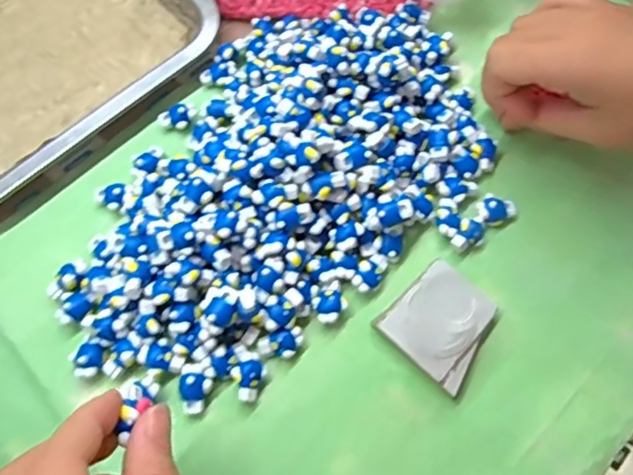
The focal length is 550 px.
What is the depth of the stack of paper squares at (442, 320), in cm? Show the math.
Edges: (374, 320), (457, 396)
Real span ≈ 5.7 cm
Span in pixels = √((457 - 374)² + (396 - 320)²) = 113 px
Distance from the camera = focal length · real span / span in pixels = 550 · 5.7 / 113 = 27.7 cm
